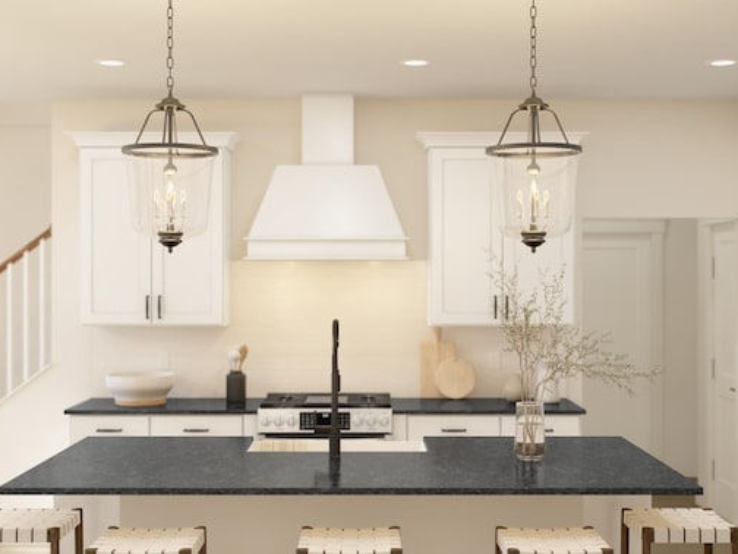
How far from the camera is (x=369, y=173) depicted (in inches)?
244

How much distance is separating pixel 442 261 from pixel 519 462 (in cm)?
229

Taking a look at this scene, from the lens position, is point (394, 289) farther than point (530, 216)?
Yes

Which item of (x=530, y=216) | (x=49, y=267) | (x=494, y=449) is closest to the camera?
(x=530, y=216)

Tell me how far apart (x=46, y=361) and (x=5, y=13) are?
334 centimetres

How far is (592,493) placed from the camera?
3.64m

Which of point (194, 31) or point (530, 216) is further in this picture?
point (194, 31)

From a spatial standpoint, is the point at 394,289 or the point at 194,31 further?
the point at 394,289

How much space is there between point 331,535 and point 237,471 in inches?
18.8

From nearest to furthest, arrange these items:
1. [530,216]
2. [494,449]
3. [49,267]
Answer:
[530,216]
[494,449]
[49,267]

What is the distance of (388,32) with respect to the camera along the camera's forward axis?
475cm

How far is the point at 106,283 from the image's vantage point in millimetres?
6213

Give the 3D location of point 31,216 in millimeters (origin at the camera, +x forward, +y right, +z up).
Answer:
(8090, -2654, 478)

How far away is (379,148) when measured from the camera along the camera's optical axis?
6.53 meters

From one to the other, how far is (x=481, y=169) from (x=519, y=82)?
21.9 inches

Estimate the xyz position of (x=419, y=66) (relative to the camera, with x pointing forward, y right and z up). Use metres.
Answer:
(5.49, 0.27, 1.12)

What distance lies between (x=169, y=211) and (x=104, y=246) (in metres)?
2.67

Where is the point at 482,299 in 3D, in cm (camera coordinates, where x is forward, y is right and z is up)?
(620, 68, -14)

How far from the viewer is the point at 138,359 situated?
6541mm

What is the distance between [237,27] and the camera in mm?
4636

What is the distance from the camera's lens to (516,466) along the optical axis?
4.00 m

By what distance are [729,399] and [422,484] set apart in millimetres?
3913

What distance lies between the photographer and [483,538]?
4.20 meters
